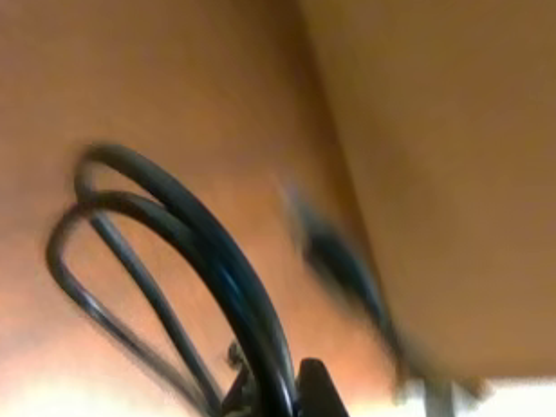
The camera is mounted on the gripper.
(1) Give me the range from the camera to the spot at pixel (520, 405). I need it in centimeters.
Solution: about 89.9 cm
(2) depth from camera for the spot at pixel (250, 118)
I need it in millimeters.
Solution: about 679 mm
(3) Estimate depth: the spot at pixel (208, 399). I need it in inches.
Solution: about 19.9 in
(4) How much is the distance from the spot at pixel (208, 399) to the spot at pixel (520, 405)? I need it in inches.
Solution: about 23.6 in
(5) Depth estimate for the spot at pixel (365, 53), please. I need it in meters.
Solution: about 0.852 m
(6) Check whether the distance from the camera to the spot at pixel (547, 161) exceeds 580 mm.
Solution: yes
